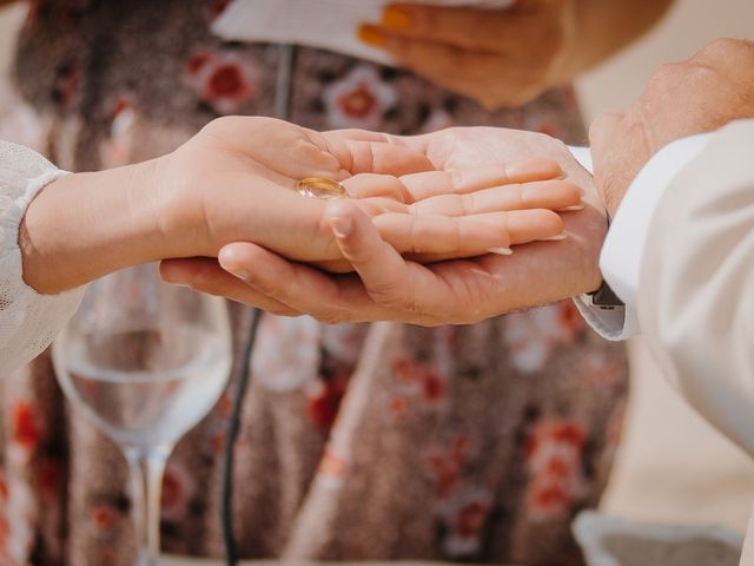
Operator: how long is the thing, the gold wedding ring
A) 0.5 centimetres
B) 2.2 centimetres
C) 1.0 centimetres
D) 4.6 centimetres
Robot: B
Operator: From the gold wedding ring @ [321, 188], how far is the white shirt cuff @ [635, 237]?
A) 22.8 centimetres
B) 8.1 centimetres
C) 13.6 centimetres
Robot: C
